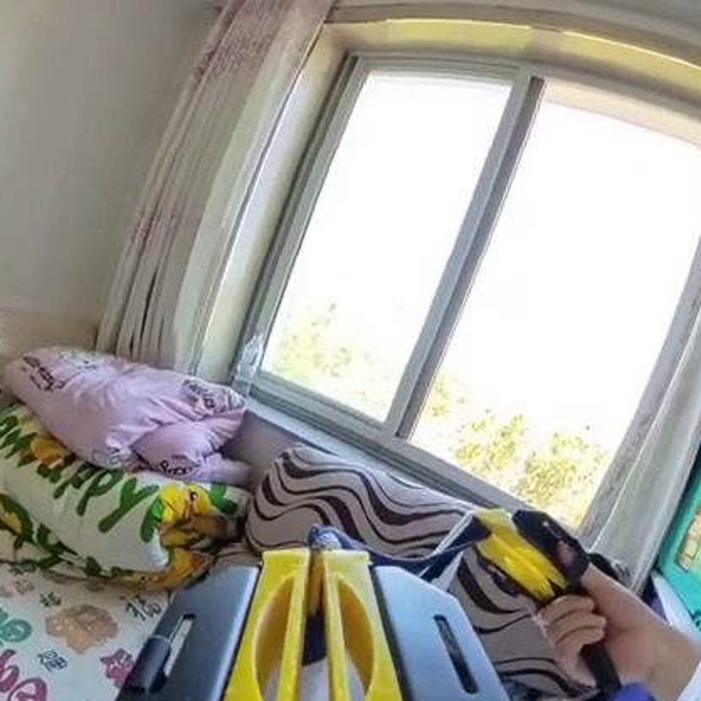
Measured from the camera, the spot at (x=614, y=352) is 1.29 m away.
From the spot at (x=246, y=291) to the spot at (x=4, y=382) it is 0.97 m.
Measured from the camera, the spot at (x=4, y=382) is 1.50 m away.
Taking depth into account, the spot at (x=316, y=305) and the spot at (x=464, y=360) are 0.59 m apart.
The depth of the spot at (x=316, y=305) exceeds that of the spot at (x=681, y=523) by 1.03 m.
